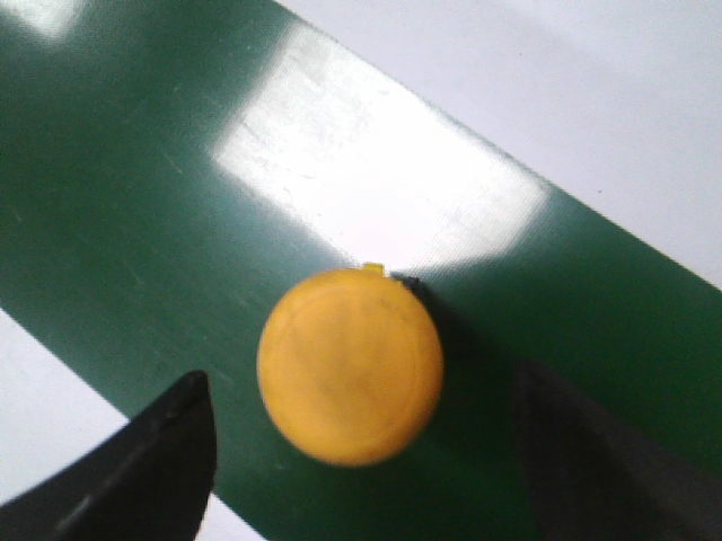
How far off are the gripper fingertips from the yellow button? Write numbers in words. -> One centimetre
